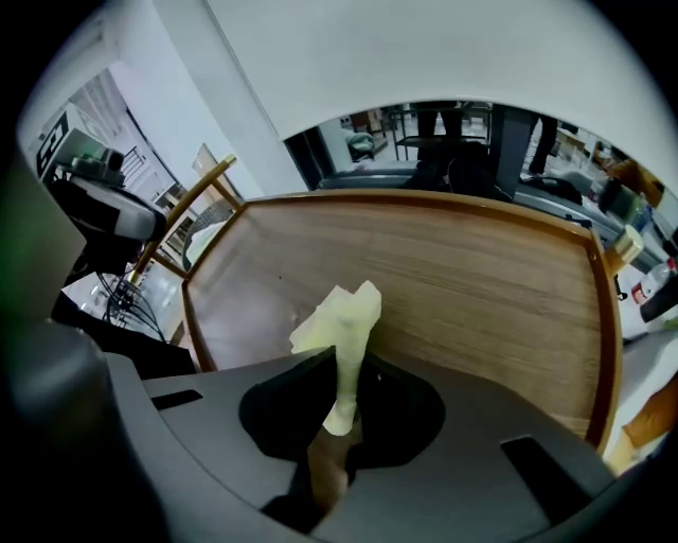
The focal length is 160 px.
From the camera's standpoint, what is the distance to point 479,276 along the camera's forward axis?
10.0cm

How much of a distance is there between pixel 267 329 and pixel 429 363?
14.6 centimetres

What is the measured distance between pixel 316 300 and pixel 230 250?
26.0cm

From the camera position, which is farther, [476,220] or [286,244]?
[286,244]

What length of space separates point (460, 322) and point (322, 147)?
3.568 feet

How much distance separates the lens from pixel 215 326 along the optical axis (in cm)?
18.3

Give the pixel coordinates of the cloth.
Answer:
(342, 317)

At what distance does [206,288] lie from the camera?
9.85 inches

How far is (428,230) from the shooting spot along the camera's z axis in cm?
13.9

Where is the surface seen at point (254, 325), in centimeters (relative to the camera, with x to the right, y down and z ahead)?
(-10.0, 5.9, 15.8)

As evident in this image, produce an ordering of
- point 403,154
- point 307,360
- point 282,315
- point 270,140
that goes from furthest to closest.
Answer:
point 403,154 → point 270,140 → point 282,315 → point 307,360

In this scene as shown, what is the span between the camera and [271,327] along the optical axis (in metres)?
0.148

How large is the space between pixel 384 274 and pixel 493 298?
86 mm

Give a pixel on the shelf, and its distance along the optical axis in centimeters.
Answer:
[478, 285], 9.7 centimeters

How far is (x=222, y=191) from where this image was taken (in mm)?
334

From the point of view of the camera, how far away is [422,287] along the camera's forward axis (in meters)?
0.115

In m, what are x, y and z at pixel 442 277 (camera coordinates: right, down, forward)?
(0.074, 0.005, 0.112)

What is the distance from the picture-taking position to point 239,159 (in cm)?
53.9

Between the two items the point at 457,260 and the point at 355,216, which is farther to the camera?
the point at 355,216
